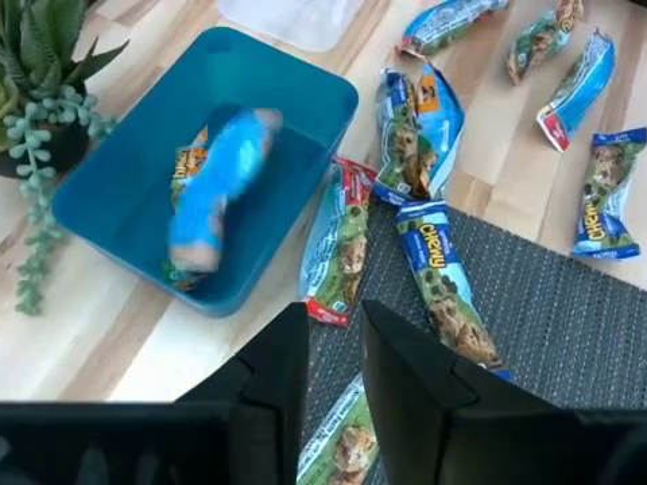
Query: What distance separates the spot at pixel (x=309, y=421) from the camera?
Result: 10.9 inches.
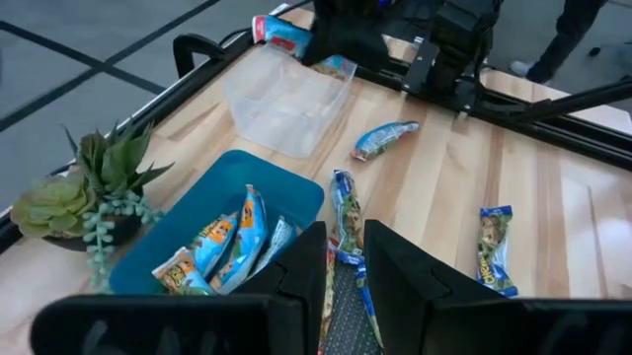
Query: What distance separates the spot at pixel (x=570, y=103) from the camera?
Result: 19.1 inches.
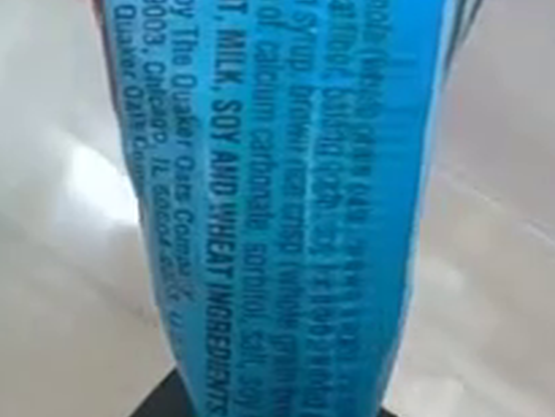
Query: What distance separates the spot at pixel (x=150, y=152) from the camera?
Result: 2.7 inches.
